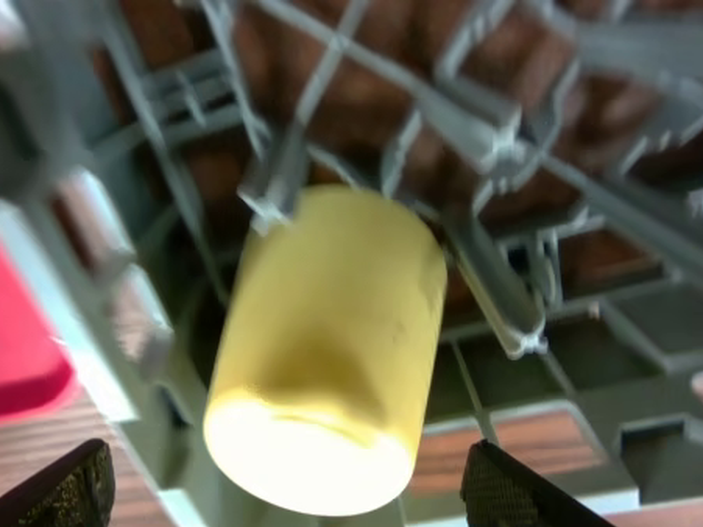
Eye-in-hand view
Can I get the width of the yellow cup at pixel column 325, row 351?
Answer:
0.064 m
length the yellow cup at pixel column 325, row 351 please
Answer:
0.101 m
